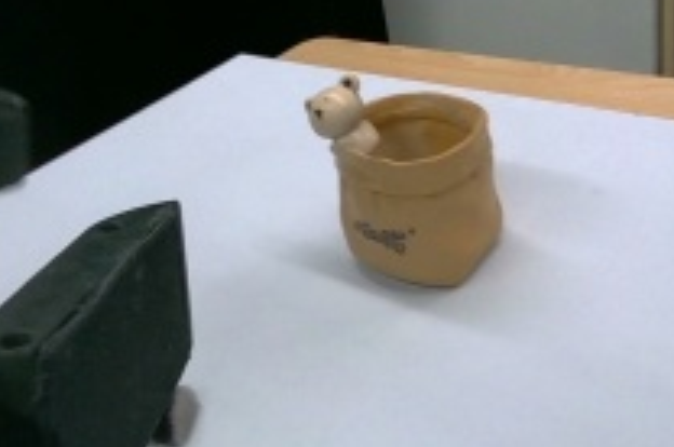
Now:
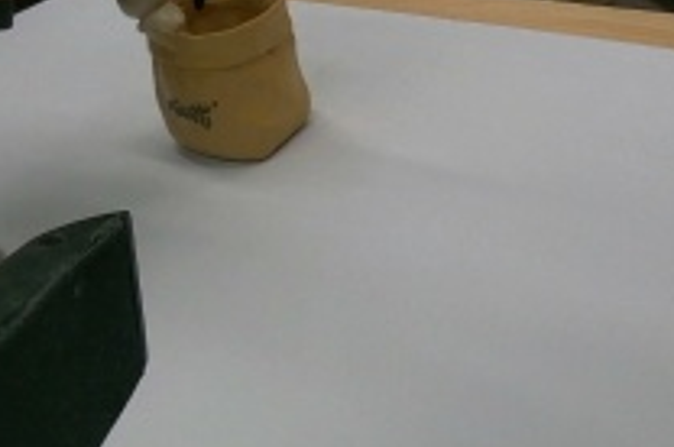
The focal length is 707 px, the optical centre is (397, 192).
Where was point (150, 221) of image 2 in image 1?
[352, 352]
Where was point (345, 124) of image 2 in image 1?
[538, 243]
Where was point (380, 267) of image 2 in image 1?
[620, 437]
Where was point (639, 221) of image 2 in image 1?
out of view
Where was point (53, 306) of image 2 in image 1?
on the gripper
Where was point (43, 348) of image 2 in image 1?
on the gripper
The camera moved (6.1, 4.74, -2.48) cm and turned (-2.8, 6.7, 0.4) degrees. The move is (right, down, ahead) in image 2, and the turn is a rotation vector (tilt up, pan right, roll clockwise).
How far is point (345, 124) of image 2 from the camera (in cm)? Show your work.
Match in image 1: (538, 243)
Lens distortion: small
With the camera's turn undone = (538, 243) rotated by (2.8, -6.7, -0.4) degrees = (454, 207)
Shift in x = 454 - 345 = 109 px
Pixels from centre = 454 - 397 = 57 px
Depth = (focal length · move right - pixels from centre · move ahead) / shift = (707 · 6.1 - 57 · (-2.48)) / 109 = (4312.7 - (-141.36)) / 109 = 4454.06 / 109 = 40.9 cm
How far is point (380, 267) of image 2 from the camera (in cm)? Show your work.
Match in image 1: (620, 437)
Lens distortion: small
With the camera's turn undone = (620, 437) rotated by (2.8, -6.7, -0.4) degrees = (531, 391)
Shift in x = 531 - 380 = 151 px
Pixels from centre = 531 - 397 = 134 px
Depth = (focal length · move right - pixels from centre · move ahead) / shift = (707 · 6.1 - 134 · (-2.48)) / 151 = (4312.7 - (-332.32)) / 151 = 4645.02 / 151 = 30.8 cm
